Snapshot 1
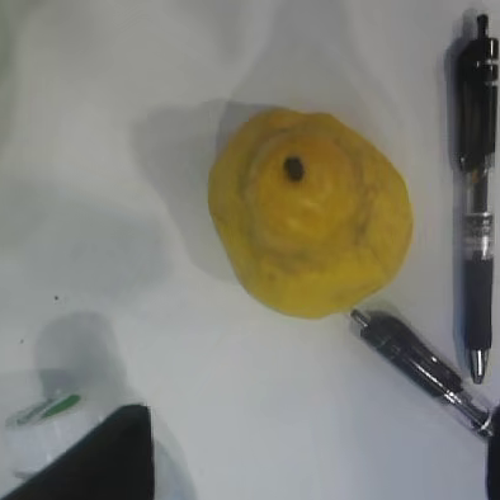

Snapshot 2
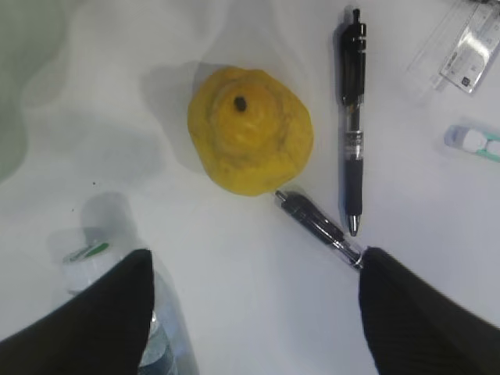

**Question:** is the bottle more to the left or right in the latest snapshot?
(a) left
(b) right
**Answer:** a

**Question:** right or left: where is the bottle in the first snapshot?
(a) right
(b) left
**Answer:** b

